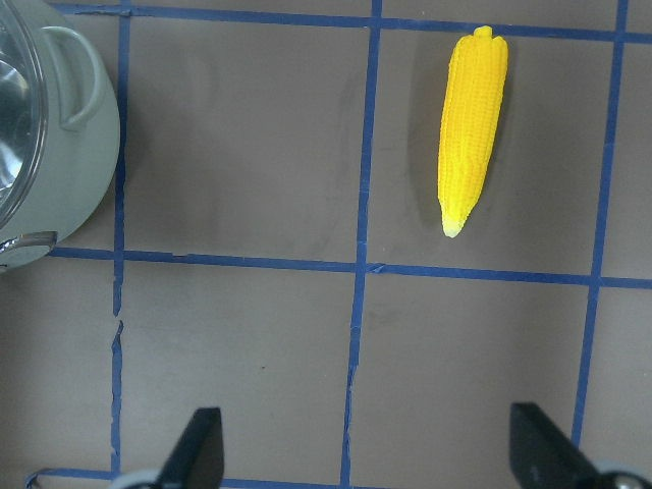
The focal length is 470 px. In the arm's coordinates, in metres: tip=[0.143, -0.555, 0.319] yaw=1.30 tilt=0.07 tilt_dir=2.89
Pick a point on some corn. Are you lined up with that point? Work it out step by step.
Corn: at (479, 61)
Where the gripper would land: (343, 293)
Gap right in the image ~ 0.120 m
Gap up in the image ~ 0.206 m
Image right, in the arm's axes = (cos(yaw), sin(yaw)) = (cos(1.30), sin(1.30)) = (0.267, 0.964)
Image up, in the arm's axes = (-sin(yaw), cos(yaw)) = (-0.964, 0.267)
Move = gap right * image right + gap up * image up = 0.120 * (0.267, 0.964) + 0.206 * (-0.964, 0.267) = (-0.167, 0.171) m
Goal = tip + move = (0.143, -0.555) + (-0.167, 0.171) = (-0.024, -0.384) m
Length of the move = sqrt((-0.167)**2 + 0.171**2) = 0.239 m
Lined up (within 0.02 m)? 0.239 >= 0.02, so no
